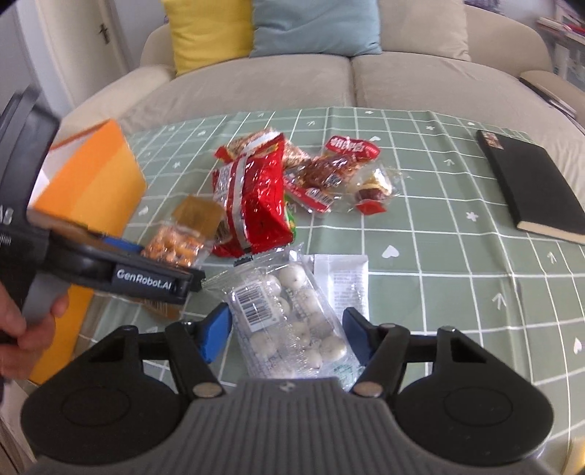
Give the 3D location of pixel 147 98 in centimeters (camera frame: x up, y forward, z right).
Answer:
(48.2, 70.7, -45.8)

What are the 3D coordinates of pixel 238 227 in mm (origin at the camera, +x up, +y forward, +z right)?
(15, 215, -39)

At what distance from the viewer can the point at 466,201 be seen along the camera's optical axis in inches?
9.58

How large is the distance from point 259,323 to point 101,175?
245 millimetres

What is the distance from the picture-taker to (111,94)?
72.4 cm

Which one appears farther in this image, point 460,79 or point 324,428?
point 460,79

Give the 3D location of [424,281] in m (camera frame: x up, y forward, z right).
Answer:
(-0.027, 0.196, 0.107)

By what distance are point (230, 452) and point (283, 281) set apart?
0.368 ft

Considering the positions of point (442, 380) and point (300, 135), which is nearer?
point (442, 380)

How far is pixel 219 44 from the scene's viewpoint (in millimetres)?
787

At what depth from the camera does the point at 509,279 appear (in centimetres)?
18.0

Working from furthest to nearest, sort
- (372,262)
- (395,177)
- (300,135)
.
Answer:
(300,135) > (395,177) > (372,262)

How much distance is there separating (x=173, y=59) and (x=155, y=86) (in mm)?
199

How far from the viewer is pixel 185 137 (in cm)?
43.1

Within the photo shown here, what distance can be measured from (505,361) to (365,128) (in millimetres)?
342

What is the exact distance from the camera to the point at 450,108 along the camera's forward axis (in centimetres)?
39.7

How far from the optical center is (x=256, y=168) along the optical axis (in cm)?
23.0

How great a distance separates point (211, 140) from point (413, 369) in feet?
1.32

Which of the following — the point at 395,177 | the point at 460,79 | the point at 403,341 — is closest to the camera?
the point at 403,341

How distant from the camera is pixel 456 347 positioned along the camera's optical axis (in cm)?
7.2

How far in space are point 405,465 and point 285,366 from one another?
3.76 inches

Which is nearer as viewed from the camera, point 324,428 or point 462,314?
point 324,428

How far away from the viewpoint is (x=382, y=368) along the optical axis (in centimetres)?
6.5
